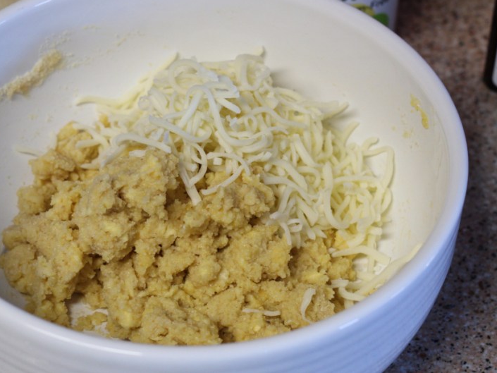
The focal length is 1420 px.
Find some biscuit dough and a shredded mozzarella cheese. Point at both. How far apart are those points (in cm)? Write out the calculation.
Biscuit dough: pixel (161, 252), depth ≈ 58.4 cm
Shredded mozzarella cheese: pixel (259, 145), depth ≈ 60.8 cm
Gap across the image ≈ 6.1 cm
Depth gap = 60.8 - 58.4 = 2.4 cm
Distance = √(gap across the image² + depth gap²) = √(6.1² + 2.4²) = 6.6 cm
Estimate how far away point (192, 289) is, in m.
0.579
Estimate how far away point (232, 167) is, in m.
0.603
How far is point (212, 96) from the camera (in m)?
0.618
